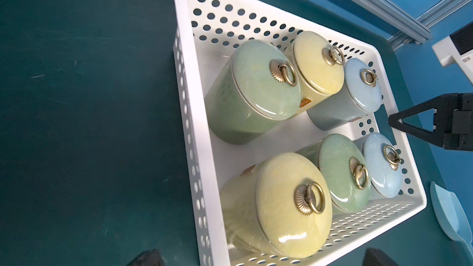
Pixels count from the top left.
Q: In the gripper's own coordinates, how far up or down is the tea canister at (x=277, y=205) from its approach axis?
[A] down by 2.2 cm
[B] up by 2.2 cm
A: [A]
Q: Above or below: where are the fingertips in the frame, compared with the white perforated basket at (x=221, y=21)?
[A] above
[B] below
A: [B]
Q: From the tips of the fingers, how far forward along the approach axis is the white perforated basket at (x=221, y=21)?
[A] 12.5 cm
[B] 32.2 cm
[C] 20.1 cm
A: [C]
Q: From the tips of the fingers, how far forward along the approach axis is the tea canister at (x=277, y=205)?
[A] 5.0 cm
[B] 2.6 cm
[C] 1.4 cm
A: [A]
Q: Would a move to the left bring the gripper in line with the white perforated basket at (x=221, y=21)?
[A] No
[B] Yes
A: [B]
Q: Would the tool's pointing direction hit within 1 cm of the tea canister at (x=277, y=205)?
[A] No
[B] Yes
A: [A]
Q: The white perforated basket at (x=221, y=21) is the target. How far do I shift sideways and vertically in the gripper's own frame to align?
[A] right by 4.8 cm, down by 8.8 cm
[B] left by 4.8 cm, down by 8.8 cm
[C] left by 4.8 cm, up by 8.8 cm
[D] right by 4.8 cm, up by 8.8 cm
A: [C]
